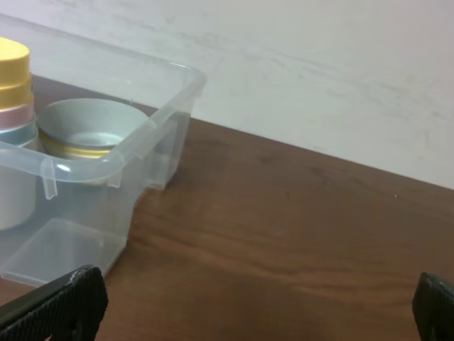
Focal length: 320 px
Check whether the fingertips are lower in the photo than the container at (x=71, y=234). Yes.
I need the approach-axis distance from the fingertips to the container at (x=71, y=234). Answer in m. Looks like 0.11 meters.
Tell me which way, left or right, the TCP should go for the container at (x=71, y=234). That's left.
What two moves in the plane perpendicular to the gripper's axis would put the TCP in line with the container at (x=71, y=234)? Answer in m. Move the gripper 0.13 meters to the left and 0.05 meters down.
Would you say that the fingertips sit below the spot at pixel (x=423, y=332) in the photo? No.
